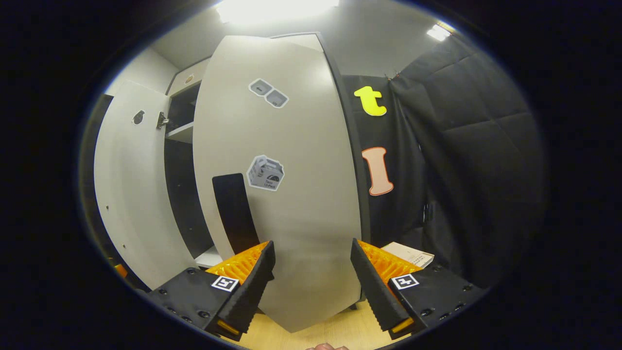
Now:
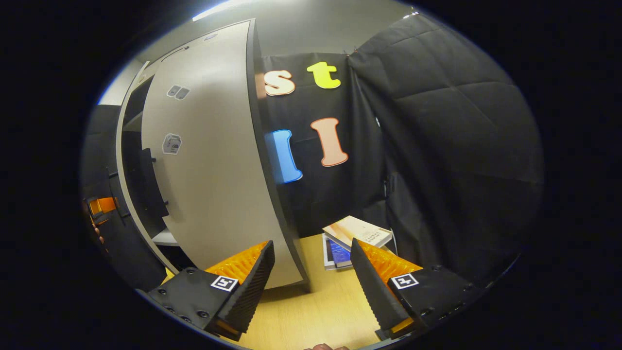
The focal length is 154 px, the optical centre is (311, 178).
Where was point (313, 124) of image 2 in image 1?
[363, 153]
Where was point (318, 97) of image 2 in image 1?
[366, 124]
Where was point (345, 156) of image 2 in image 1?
[391, 186]
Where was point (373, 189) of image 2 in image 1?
[414, 216]
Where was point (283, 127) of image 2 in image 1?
hidden
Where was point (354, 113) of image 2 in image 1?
[398, 142]
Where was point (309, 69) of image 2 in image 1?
[356, 93]
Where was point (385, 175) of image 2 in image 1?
[425, 204]
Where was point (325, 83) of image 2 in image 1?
[372, 110]
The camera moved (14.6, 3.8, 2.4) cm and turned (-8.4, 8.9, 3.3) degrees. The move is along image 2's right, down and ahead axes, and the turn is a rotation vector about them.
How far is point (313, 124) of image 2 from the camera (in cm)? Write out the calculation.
Match in image 1: (363, 153)
Lens distortion: too large to triangulate
Depth by eye ≈ 82.1 cm
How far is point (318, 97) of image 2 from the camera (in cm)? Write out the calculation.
Match in image 1: (366, 124)
Lens distortion: too large to triangulate
Depth by eye ≈ 81.2 cm
